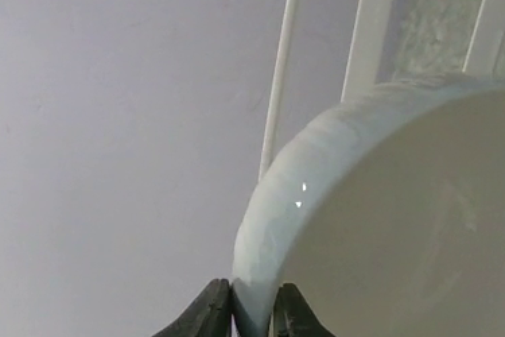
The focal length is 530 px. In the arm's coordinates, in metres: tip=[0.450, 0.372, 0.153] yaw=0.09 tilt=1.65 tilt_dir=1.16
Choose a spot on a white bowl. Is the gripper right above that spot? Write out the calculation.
White bowl: at (428, 213)
Where the gripper would land: (324, 297)
Gap right in the picture ≈ 0.025 m
Gap up in the picture ≈ 0.015 m
Picture right, in the arm's axes = (cos(yaw), sin(yaw)) = (cos(0.09), sin(0.09)) = (0.996, 0.090)
Picture up, in the arm's axes = (-sin(yaw), cos(yaw)) = (-0.090, 0.996)
Move = gap right × picture right + gap up × picture up = 0.025 × (0.996, 0.090) + 0.015 × (-0.090, 0.996) = (0.024, 0.017) m
New position = tip + move = (0.450, 0.372) + (0.024, 0.017) = (0.474, 0.389) m
Distance to move = √(0.024² + 0.017²) = 0.029 m
Lined up (within 0.02 m)? 0.029 ≥ 0.02, so no
